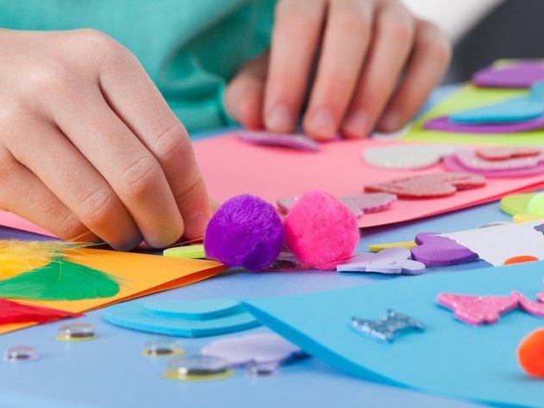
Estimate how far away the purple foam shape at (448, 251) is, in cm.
60.8
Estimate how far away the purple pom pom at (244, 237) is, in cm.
60.6
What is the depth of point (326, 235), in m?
0.609
